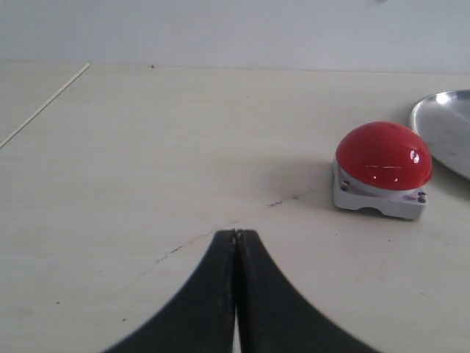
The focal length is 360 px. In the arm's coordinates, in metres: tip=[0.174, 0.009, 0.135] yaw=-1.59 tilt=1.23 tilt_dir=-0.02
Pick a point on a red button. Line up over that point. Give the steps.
Red button: at (383, 156)
Going straight down, the gripper lands: below the picture
Gap right in the picture ≈ 0.138 m
Gap up in the picture ≈ 0.192 m
Picture right, in the arm's axes = (cos(yaw), sin(yaw)) = (cos(-1.59), sin(-1.59)) = (-0.019, -1.000)
Picture up, in the arm's axes = (-sin(yaw), cos(yaw)) = (1.000, -0.019)
Move = gap right × picture right + gap up × picture up = 0.138 × (-0.019, -1.000) + 0.192 × (1.000, -0.019) = (0.189, -0.142) m
Goal = tip + move = (0.174, 0.009) + (0.189, -0.142) = (0.363, -0.133) m
Length of the move = √(0.189² + (-0.142)²) = 0.236 m
Lined up to begin with (within 0.02 m)? 0.236 ≥ 0.02, so no
